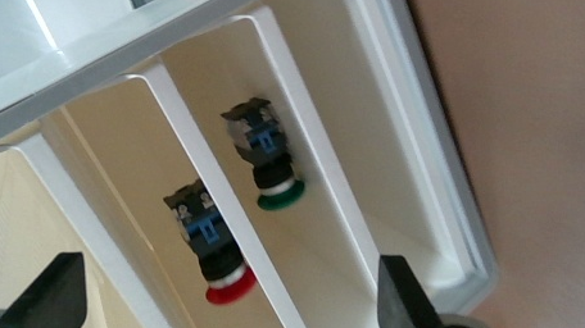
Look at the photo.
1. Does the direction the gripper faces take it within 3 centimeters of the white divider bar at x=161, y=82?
Nope
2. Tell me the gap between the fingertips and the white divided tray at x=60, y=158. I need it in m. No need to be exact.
Approximately 0.12 meters
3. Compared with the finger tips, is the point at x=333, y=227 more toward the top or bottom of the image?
Top
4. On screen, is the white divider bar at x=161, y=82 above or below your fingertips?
Above
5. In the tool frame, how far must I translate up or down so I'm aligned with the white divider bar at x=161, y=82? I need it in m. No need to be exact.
Up: 0.06 meters
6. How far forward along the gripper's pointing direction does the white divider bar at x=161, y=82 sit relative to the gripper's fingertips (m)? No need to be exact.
Approximately 0.09 meters
